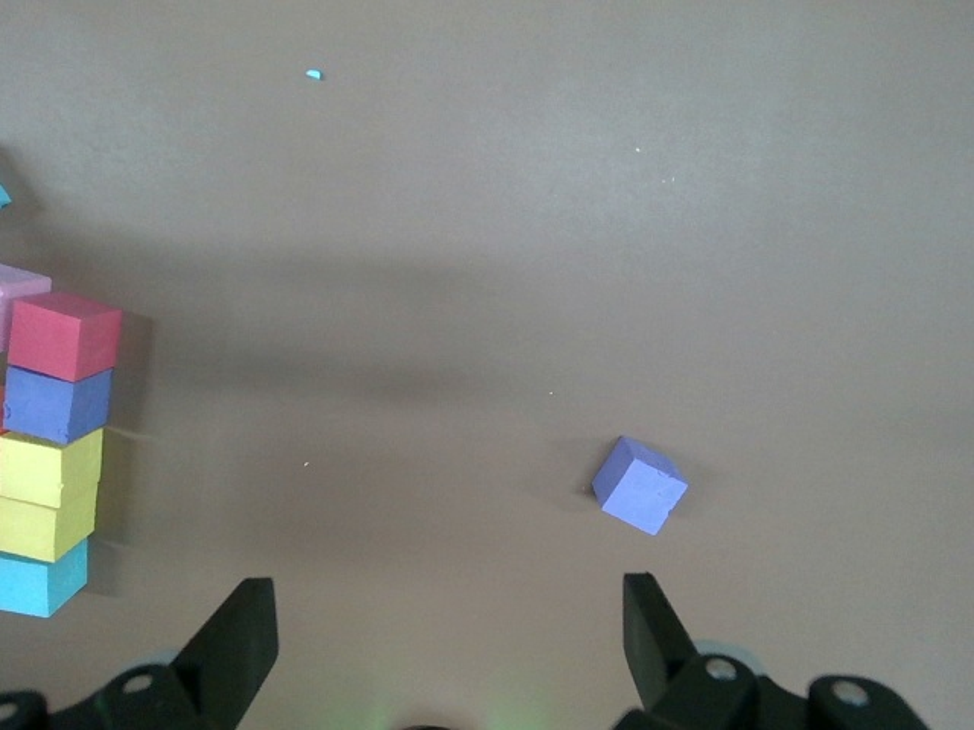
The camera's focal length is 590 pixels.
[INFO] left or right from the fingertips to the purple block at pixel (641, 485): right
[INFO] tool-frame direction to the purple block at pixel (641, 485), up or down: down
